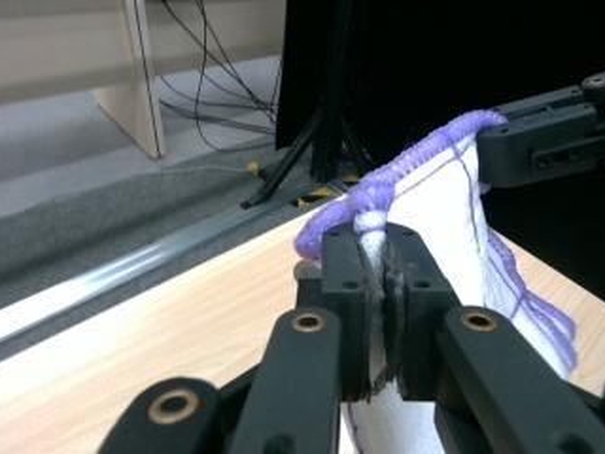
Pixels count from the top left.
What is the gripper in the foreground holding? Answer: A cloth
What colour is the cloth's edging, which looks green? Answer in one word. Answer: Purple
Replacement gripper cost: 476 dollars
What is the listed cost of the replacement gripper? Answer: 476 dollars
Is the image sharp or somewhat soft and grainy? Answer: Somewhat soft and grainy
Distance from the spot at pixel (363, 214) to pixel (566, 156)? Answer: 0.083 metres
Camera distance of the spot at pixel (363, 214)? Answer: 0.109 metres
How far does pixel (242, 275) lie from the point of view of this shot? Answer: 0.448 metres
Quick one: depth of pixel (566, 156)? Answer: 0.136 metres
